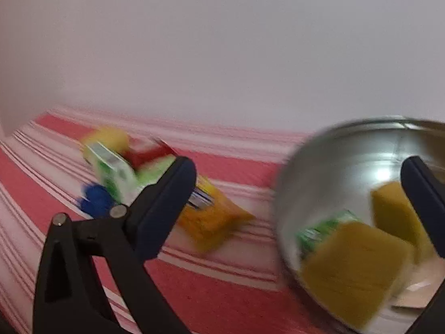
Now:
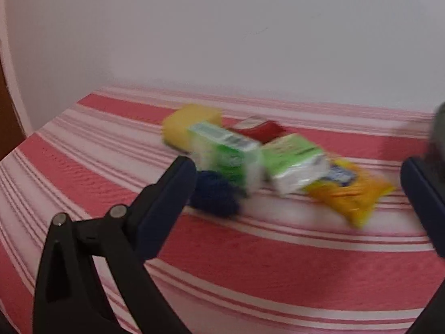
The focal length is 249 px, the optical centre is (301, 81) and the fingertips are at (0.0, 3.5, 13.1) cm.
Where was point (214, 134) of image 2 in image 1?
[101, 154]
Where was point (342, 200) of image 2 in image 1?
[192, 224]
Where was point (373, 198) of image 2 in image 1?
[222, 225]
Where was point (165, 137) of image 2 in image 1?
[83, 154]
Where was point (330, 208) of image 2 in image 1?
[185, 231]
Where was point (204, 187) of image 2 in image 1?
[94, 202]
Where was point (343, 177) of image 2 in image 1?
[201, 201]
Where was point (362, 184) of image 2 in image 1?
[214, 211]
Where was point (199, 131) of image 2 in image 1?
[94, 150]
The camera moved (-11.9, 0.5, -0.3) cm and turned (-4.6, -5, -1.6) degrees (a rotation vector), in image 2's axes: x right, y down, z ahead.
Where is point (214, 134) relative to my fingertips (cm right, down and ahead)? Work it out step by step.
Match in image 1: (101, 154)
Lens distortion: too large to triangulate
Estimated depth ~ 22.3 cm
Right of the camera ~ -8.3 cm
Down from the camera ~ 5.1 cm
Offset = (right, down, depth) - fingertips = (-8.3, 5.1, 22.3) - (0.0, 3.5, 13.1) = (-8.3, 1.6, 9.2) cm
Between the fingers? no
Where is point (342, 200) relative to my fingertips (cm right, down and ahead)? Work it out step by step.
Match in image 1: (192, 224)
Lens distortion: too large to triangulate
Estimated depth ~ 19.7 cm
Right of the camera ~ 3.6 cm
Down from the camera ~ 10.4 cm
Offset = (right, down, depth) - fingertips = (3.6, 10.4, 19.7) - (0.0, 3.5, 13.1) = (3.6, 6.9, 6.6) cm
Between the fingers? no
